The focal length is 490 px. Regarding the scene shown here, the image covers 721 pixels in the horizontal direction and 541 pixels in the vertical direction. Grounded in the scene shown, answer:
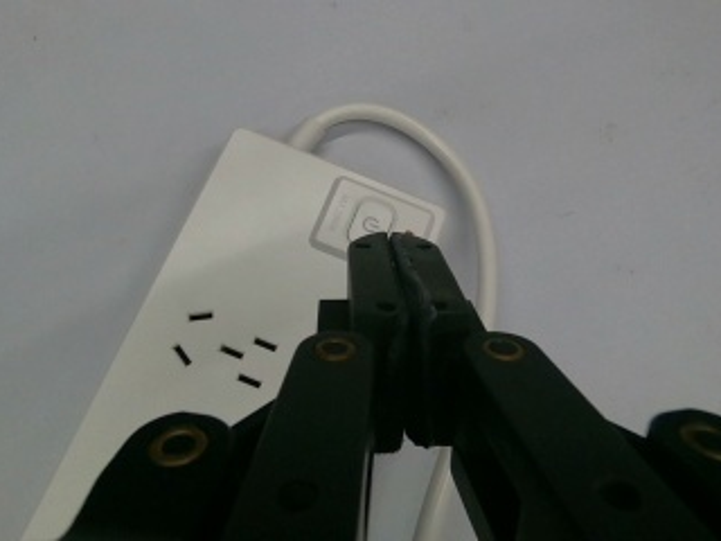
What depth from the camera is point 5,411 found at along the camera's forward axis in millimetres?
170

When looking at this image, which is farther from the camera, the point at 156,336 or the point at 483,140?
the point at 483,140

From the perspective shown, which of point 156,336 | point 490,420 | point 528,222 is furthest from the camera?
point 528,222

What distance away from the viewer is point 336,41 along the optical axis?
0.223 m

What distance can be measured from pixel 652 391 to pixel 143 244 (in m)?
0.209

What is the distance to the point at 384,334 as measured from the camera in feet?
0.266

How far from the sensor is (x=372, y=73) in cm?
22.0

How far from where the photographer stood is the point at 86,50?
20.9cm

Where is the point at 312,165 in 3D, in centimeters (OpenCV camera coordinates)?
(-1.8, -3.8, 17.9)

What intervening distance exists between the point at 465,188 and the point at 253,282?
0.092 meters

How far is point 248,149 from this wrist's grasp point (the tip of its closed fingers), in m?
0.095

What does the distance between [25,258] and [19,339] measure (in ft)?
0.102

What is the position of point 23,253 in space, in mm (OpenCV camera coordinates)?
(-129, -6, 185)

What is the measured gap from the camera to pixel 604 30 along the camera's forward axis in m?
0.239

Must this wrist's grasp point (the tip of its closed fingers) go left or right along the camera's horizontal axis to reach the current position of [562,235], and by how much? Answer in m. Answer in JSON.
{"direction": "right", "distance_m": 0.077}

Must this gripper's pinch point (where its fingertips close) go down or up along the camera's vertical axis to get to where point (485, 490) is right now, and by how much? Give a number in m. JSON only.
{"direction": "down", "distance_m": 0.030}

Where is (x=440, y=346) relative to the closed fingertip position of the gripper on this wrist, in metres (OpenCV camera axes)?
(0.004, 0.010, -0.032)

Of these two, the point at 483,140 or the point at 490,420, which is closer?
the point at 490,420

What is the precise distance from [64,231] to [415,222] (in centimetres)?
13.6

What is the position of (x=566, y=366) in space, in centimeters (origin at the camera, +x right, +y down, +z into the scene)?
(8.1, 3.8, 19.3)

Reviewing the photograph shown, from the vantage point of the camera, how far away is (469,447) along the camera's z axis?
0.075m

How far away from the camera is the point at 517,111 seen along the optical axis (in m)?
0.222

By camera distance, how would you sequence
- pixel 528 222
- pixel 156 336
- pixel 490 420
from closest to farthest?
pixel 490 420 < pixel 156 336 < pixel 528 222

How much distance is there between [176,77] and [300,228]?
98mm

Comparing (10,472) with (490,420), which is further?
(10,472)

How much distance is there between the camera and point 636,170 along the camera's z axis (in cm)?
22.0

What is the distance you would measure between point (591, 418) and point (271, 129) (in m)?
0.180
